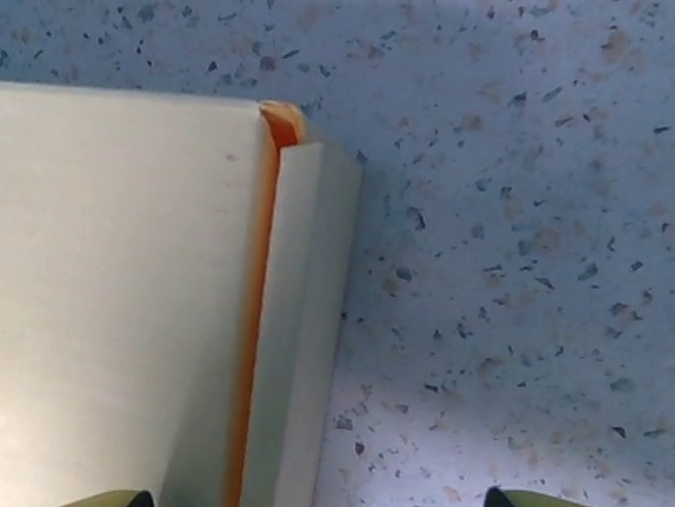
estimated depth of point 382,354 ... 12.5 centimeters.
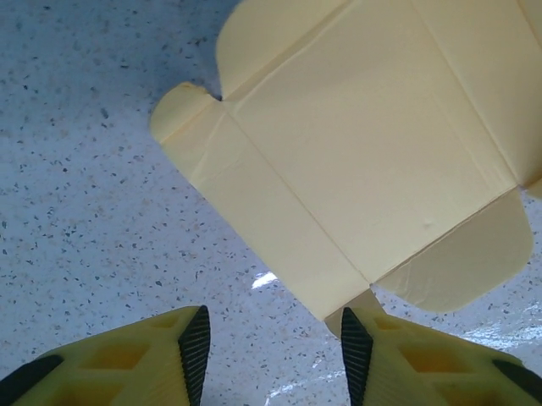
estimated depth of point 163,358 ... 6.2 centimeters.
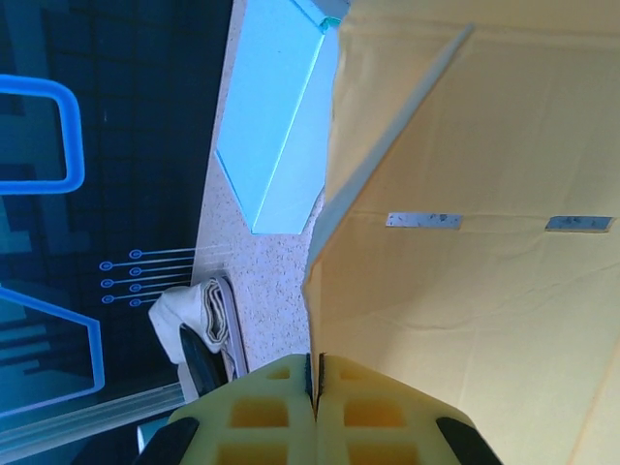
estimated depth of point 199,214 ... 54.7 centimeters.
